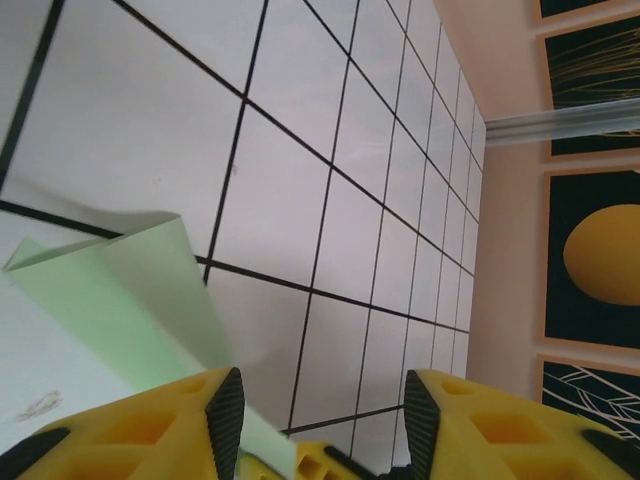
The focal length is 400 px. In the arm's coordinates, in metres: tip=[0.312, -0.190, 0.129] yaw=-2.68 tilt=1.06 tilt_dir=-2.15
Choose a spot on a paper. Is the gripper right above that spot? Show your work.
Paper: at (127, 294)
Going straight down, the gripper lands at: (74, 326)
Error right in the picture ≈ 0.022 m
Error up in the picture ≈ 0.011 m
Picture right, in the arm's axes = (cos(yaw), sin(yaw)) = (cos(-2.68), sin(-2.68)) = (-0.895, -0.445)
Picture up, in the arm's axes = (-sin(yaw), cos(yaw)) = (0.445, -0.895)
Move = error right × picture right + error up × picture up = 0.022 × (-0.895, -0.445) + 0.011 × (0.445, -0.895) = (-0.015, -0.020) m
New position = tip + move = (0.312, -0.190) + (-0.015, -0.020) = (0.297, -0.210) m
Length of the move = √((-0.015)² + (-0.020)²) = 0.025 m
Lined up (within 0.02 m)? 0.025 ≥ 0.02, so no
